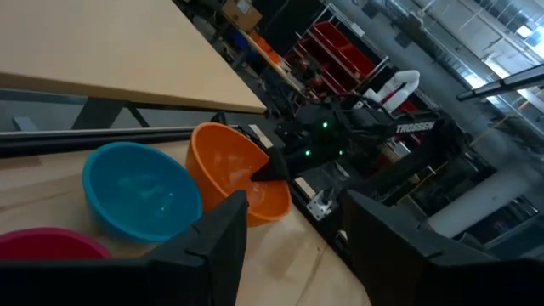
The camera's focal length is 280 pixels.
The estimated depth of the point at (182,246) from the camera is 2.4 inches.
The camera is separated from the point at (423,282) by 2.3 inches.
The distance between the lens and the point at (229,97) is 33.5 inches.
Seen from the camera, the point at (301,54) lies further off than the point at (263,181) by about 123.8 inches.
